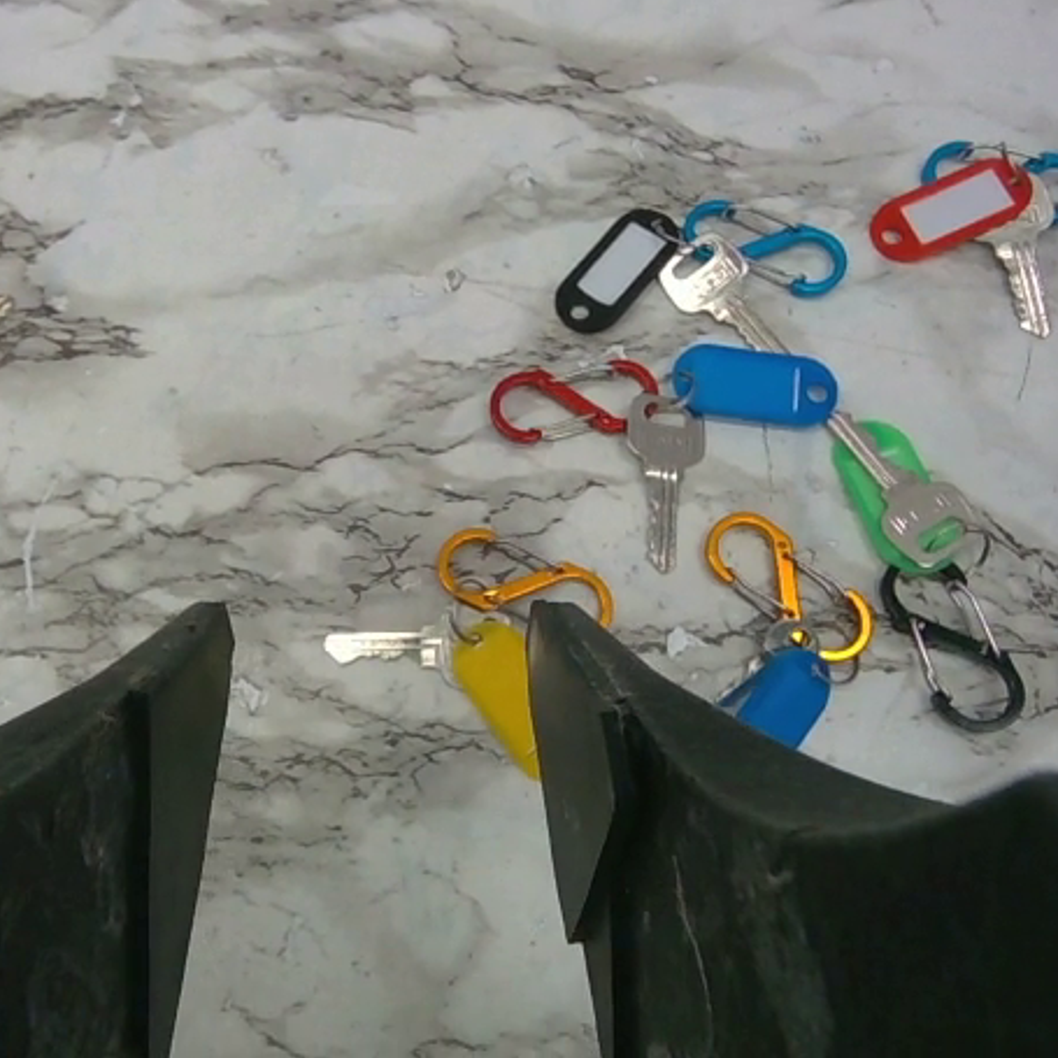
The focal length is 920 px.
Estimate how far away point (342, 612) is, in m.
0.27
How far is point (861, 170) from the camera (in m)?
0.30
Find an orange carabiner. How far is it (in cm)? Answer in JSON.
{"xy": [487, 596], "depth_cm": 26.2}
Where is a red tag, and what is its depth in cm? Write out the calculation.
Position in the image: (956, 210)
Endpoints: (874, 246), (1028, 174)
Apparent span = sqrt((1028 - 874)^2 + (246 - 174)^2) = 170 px
Actual span ≈ 5.1 cm
Distance = focal length * actual span / apparent span = 920 * 5.1 / 170 = 27.6 cm
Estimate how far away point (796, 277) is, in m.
0.28
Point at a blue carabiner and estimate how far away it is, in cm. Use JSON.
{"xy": [770, 245], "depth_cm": 28.9}
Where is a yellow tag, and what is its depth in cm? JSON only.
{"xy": [491, 670], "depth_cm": 25.5}
